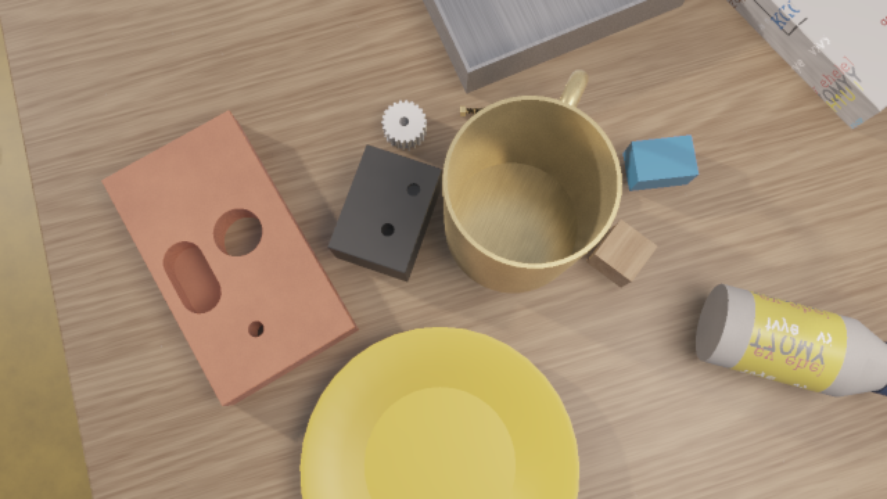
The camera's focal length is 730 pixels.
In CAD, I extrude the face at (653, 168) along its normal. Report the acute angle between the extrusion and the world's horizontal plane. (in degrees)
~90 deg

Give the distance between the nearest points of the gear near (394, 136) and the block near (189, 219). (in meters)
~0.075 m

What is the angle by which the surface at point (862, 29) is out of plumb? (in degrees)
~90 deg

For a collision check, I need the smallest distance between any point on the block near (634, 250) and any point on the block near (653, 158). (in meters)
~0.027 m

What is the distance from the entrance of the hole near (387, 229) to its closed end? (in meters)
~0.016 m

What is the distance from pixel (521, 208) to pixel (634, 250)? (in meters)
~0.073 m

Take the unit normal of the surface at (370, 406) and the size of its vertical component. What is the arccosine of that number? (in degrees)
~27 deg

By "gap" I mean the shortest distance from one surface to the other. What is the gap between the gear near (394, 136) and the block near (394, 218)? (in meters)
~0.013 m

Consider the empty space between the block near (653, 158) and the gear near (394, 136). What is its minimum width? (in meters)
~0.126 m

